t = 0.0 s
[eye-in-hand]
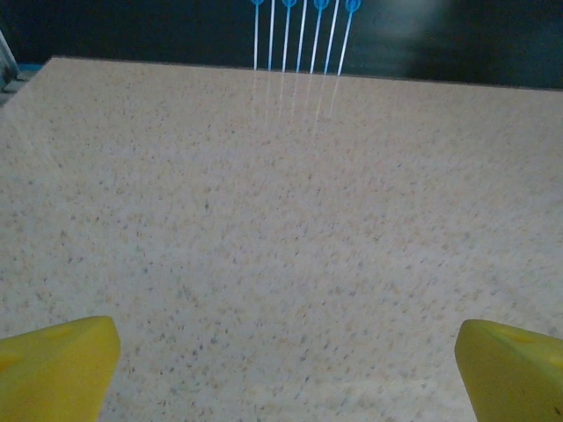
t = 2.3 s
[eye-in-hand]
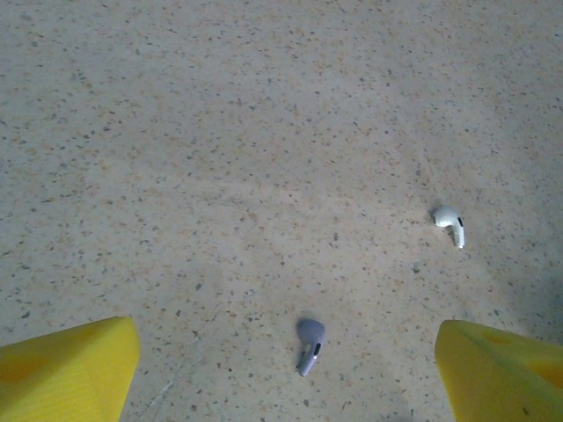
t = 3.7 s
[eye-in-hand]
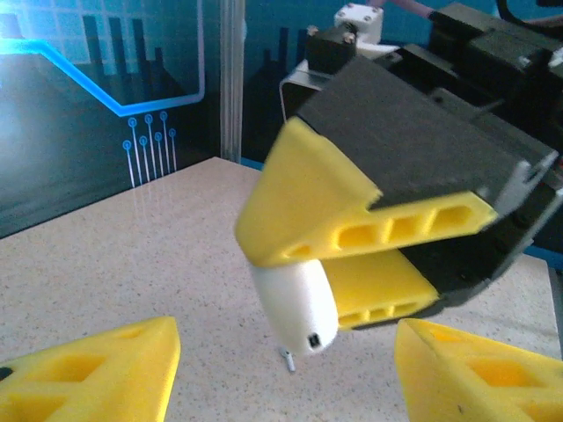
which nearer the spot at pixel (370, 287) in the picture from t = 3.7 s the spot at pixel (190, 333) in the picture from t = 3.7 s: the spot at pixel (370, 287) in the picture from t = 3.7 s
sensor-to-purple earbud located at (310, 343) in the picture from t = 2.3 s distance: 20.7 cm
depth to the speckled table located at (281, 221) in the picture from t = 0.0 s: 27.2 cm
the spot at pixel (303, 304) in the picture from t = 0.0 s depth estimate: 22.4 cm
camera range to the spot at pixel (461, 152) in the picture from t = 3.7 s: 7.5 cm
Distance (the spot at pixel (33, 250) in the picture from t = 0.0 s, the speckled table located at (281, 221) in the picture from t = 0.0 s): 17.8 cm
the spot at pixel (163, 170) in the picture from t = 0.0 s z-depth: 30.1 cm
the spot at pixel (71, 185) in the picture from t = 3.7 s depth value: 56.8 cm
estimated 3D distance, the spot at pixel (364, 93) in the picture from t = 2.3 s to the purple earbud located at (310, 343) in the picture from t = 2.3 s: 18.5 cm
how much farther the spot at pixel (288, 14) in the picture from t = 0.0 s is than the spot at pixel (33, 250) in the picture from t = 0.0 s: 16.7 cm
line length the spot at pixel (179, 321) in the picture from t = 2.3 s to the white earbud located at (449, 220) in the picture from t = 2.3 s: 19.7 cm
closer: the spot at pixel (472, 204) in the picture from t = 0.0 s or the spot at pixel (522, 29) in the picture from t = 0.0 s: the spot at pixel (472, 204) in the picture from t = 0.0 s
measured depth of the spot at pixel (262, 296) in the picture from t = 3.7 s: 9.8 cm
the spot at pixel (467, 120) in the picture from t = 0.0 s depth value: 40.1 cm
